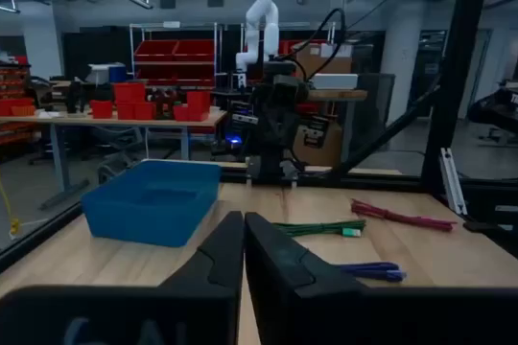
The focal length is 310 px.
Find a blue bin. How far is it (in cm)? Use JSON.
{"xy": [146, 209], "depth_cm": 47.4}
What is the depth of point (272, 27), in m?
2.154
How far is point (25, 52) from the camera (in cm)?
500.9
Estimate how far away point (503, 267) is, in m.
0.436
